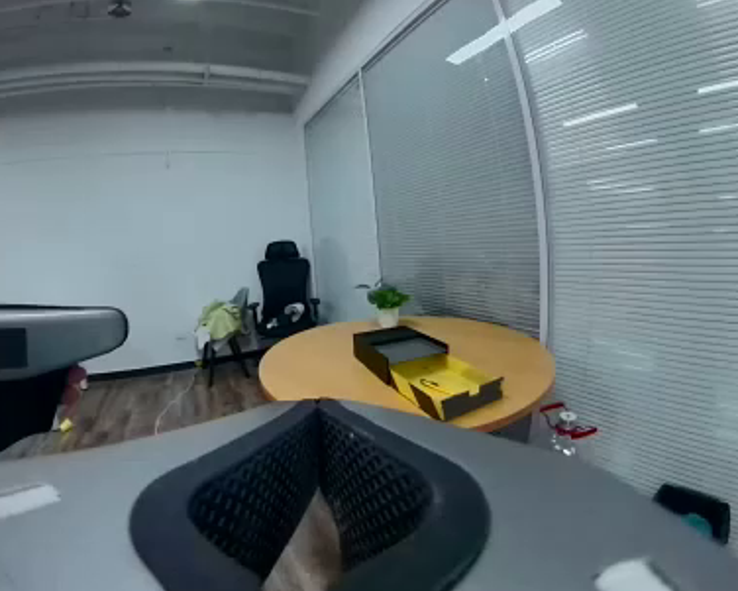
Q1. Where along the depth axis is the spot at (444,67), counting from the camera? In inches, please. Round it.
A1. 49 in

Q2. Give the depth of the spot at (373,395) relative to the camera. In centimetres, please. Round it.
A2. 77 cm

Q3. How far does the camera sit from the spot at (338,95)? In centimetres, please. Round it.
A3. 204 cm

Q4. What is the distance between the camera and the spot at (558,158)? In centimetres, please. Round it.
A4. 97 cm

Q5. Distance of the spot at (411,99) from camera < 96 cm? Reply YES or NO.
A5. NO

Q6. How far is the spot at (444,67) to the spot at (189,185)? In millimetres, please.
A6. 2352 mm

